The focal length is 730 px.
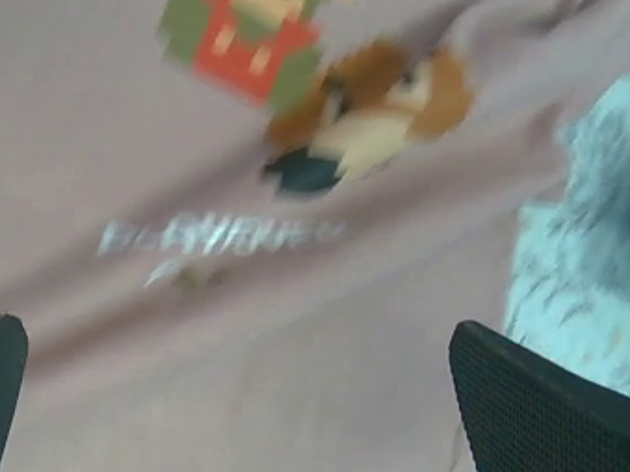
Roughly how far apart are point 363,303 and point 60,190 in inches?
7.18

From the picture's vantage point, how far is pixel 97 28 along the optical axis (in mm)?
268

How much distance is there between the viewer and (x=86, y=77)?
26.9 cm

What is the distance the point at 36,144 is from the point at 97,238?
46 mm

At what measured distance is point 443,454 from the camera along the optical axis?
18.73 inches

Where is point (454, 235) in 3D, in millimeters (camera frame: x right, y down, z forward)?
(80, 0, 433)

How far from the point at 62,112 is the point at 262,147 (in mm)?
96

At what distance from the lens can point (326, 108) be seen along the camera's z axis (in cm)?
34.8

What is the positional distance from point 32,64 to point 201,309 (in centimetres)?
13.0

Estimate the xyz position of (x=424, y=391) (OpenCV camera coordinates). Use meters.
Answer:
(0.065, 0.094, 0.447)

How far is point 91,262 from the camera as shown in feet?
0.94

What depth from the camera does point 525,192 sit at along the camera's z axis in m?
0.47

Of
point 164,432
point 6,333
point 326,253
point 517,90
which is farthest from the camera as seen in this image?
point 517,90

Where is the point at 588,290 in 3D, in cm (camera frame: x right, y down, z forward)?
(19.6, 4.0, 54.7)

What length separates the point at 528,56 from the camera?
1.448 ft

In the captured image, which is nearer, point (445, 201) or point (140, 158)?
point (140, 158)

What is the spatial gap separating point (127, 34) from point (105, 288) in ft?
0.33

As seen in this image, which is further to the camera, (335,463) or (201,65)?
(335,463)

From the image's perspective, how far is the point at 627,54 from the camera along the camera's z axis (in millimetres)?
511

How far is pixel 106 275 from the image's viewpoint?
0.29m

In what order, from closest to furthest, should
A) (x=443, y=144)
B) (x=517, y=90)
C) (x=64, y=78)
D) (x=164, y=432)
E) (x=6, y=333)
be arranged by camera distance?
(x=6, y=333) < (x=64, y=78) < (x=164, y=432) < (x=443, y=144) < (x=517, y=90)

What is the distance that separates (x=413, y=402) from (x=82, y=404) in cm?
21.5

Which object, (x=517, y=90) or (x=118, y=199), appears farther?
(x=517, y=90)
